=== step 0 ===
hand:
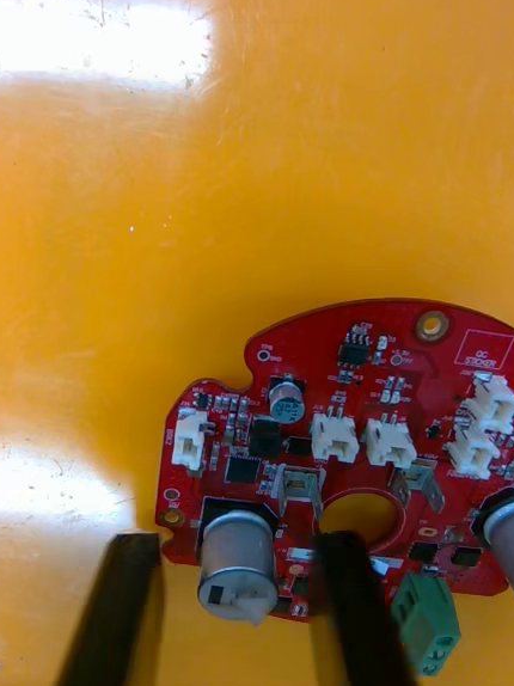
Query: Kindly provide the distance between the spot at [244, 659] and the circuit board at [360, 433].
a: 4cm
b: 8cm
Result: b: 8cm
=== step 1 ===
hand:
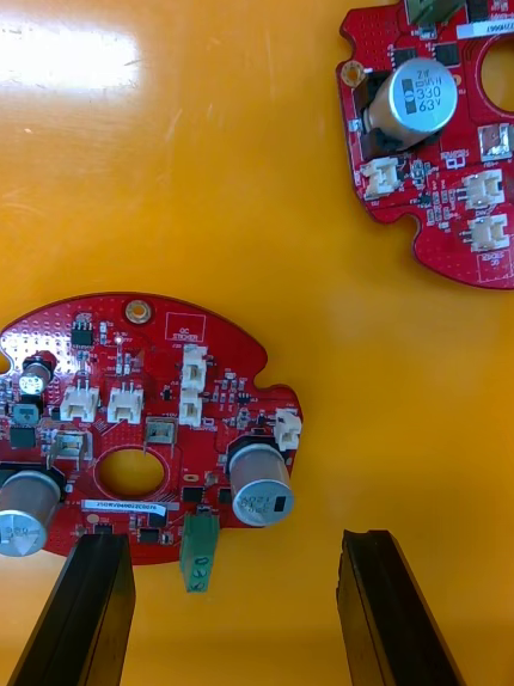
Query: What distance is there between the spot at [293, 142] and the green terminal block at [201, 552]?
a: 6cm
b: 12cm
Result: b: 12cm
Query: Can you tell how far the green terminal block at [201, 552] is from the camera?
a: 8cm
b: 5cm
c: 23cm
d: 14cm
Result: d: 14cm
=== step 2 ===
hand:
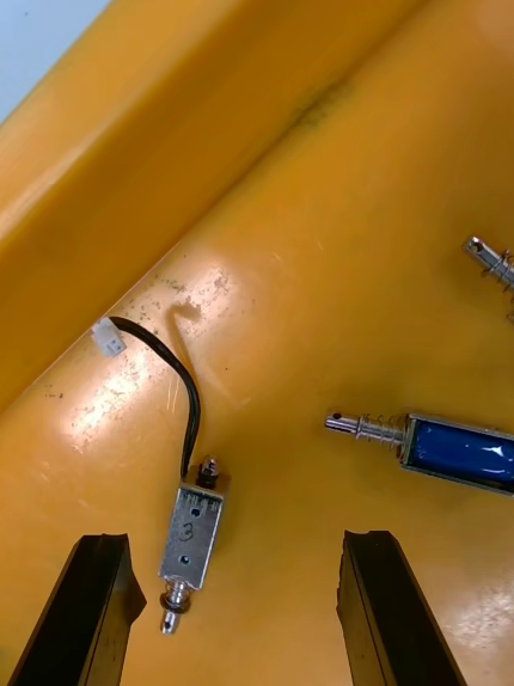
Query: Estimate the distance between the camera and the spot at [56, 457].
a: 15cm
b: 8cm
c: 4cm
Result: a: 15cm
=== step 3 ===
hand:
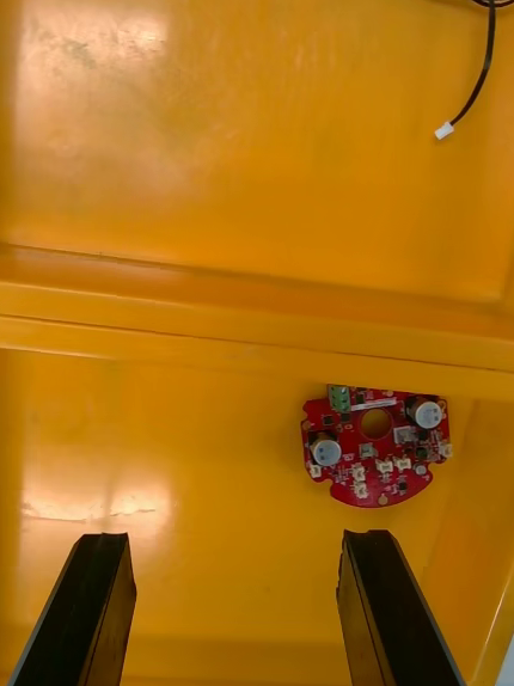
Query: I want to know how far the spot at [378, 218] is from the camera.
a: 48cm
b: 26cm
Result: b: 26cm
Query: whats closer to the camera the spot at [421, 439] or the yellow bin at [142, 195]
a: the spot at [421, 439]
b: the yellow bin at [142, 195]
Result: b: the yellow bin at [142, 195]
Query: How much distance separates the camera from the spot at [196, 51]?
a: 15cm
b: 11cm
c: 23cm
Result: c: 23cm
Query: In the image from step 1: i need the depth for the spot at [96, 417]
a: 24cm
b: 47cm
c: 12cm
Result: c: 12cm
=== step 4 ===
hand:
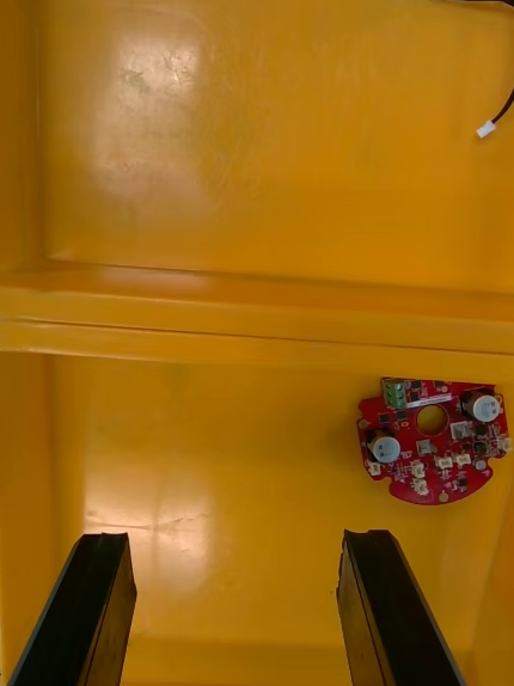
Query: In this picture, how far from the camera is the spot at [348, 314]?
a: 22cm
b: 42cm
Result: a: 22cm
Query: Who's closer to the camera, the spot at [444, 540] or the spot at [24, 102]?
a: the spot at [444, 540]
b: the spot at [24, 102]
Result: b: the spot at [24, 102]
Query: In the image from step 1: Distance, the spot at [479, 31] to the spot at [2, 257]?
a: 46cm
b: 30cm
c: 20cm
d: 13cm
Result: d: 13cm
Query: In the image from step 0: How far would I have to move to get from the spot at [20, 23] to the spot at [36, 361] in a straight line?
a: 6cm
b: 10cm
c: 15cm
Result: a: 6cm
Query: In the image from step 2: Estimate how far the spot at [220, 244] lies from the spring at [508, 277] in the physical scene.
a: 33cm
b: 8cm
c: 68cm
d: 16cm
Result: b: 8cm
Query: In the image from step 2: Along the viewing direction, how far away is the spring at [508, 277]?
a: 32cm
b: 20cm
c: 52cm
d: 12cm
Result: d: 12cm
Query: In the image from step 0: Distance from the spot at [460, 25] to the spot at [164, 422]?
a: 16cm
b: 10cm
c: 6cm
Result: b: 10cm
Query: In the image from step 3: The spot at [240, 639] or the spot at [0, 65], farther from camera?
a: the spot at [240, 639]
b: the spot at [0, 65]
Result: a: the spot at [240, 639]
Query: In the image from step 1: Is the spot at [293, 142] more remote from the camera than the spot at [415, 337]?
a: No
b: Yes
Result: a: No
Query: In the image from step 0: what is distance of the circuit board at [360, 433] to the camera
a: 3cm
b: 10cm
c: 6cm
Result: b: 10cm
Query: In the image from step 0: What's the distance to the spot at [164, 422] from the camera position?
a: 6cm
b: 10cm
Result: b: 10cm
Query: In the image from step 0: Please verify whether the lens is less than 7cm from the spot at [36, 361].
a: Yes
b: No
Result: b: No
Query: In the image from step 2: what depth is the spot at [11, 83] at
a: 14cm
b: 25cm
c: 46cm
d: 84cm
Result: a: 14cm
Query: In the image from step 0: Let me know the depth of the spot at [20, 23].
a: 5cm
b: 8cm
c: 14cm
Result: b: 8cm
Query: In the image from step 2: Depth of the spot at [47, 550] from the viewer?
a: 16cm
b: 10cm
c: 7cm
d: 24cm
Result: a: 16cm
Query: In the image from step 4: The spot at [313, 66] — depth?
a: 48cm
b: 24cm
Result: b: 24cm
